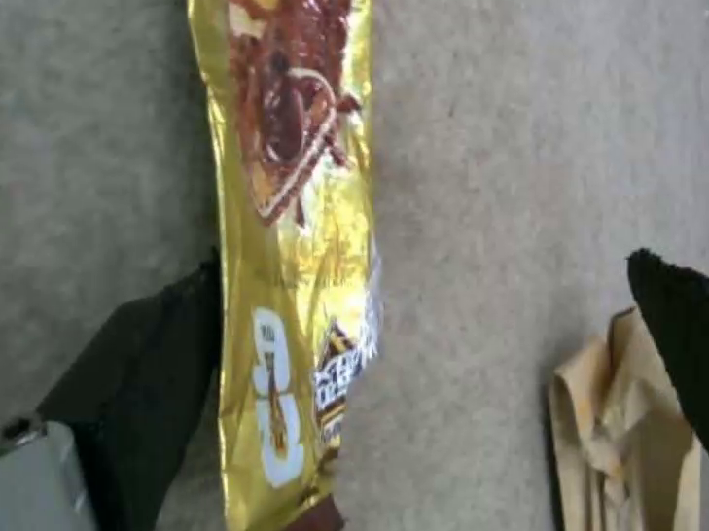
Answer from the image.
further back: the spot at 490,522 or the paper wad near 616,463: The paper wad near 616,463
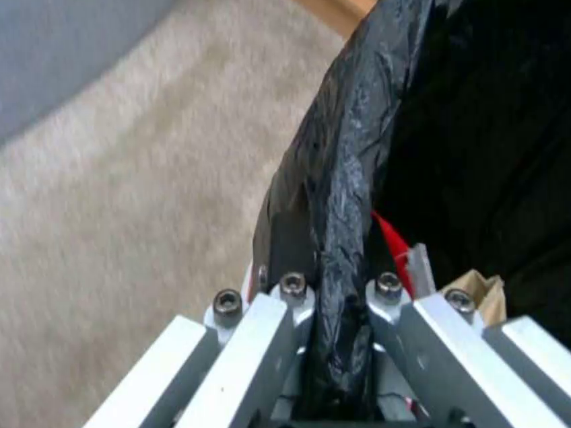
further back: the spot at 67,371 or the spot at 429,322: The spot at 67,371
